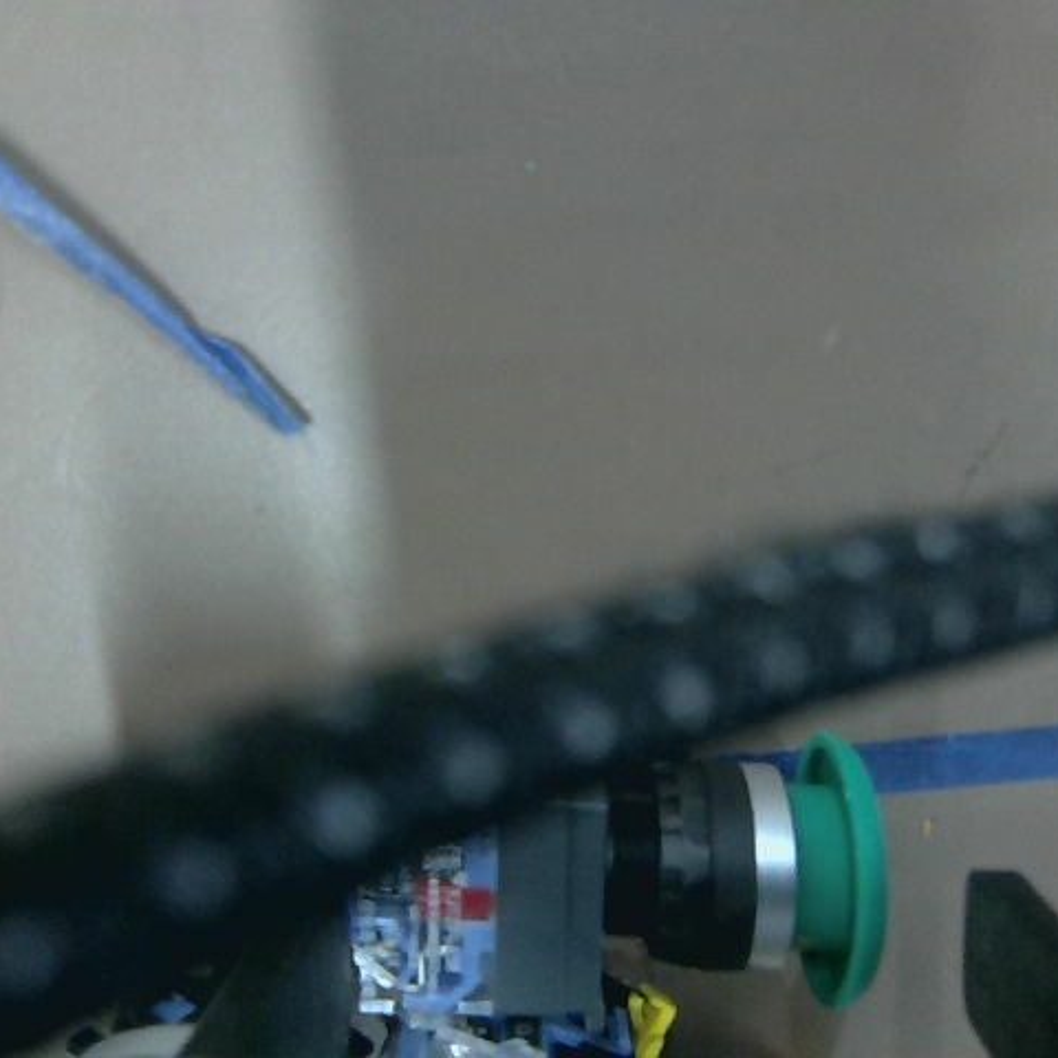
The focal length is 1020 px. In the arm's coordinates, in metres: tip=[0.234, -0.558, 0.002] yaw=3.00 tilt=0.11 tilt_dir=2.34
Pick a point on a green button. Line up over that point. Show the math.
Green button: pixel (825, 871)
Going straight down, the gripper lands at: (645, 899)
Error right in the picture ≈ 0.022 m
Error up in the picture ≈ 0.014 m
Picture right, in the arm's axes = (cos(yaw), sin(yaw)) = (cos(3.00), sin(3.00)) = (-0.990, 0.141)
Picture up, in the arm's axes = (-sin(yaw), cos(yaw)) = (-0.141, -0.990)
Move = error right × picture right + error up × picture up = 0.022 × (-0.990, 0.141) + 0.014 × (-0.141, -0.990) = (-0.024, -0.011) m
New position = tip + move = (0.234, -0.558) + (-0.024, -0.011) = (0.210, -0.569) m
Length of the move = √((-0.024)² + (-0.011)²) = 0.026 m
Lined up before the move (within 0.02 m)? 0.026 ≥ 0.02, so no
